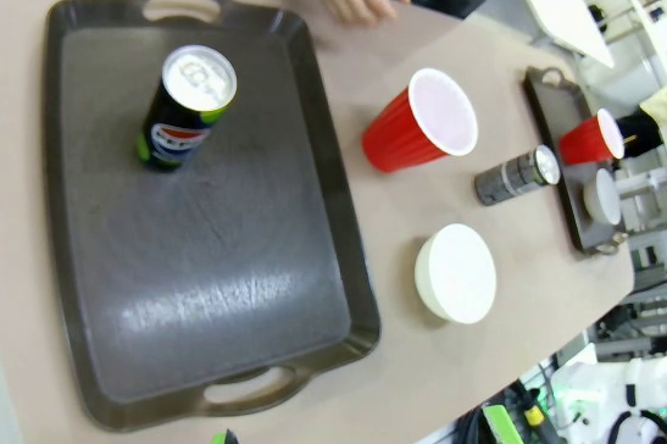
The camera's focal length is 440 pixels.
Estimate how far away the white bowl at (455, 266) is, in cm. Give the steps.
Physical size ≈ 11.6 cm
Edge pixels: (455, 223), (455, 321)
Size in the image = 321 - 223 = 98 px
Distance from the camera = focal length × physical size / size in the image = 440 × 11.6 / 98 = 52.1 cm
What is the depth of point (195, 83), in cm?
27.4
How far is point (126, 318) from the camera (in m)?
0.332
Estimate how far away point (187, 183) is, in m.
0.382
